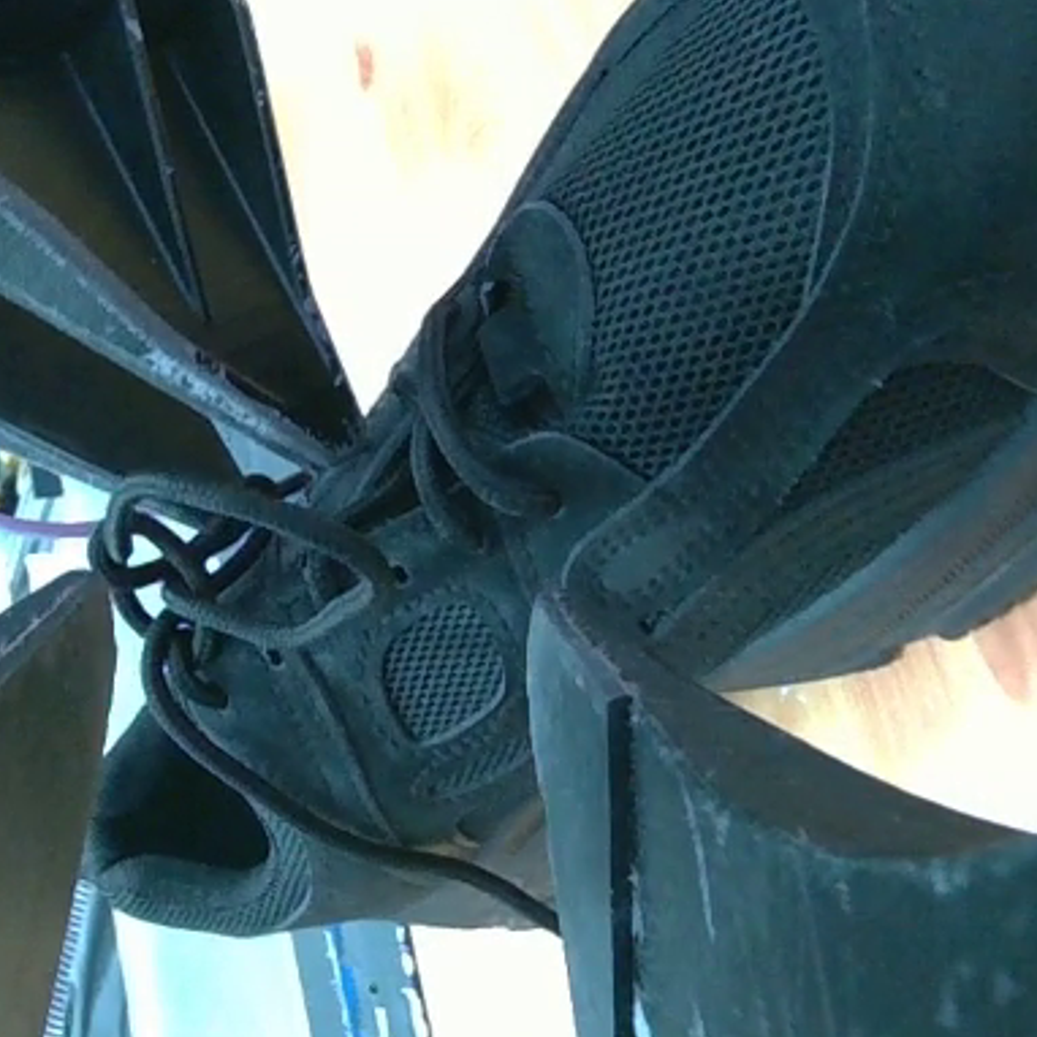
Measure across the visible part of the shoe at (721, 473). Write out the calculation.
Actual span ≈ 9.0 cm
Edges: (491, 236), (894, 651)
Span in pixels = √((894 − 491)² + (651 − 236)²) = 578 px
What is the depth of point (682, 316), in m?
0.142
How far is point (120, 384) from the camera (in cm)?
20.6
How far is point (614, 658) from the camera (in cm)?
11.1
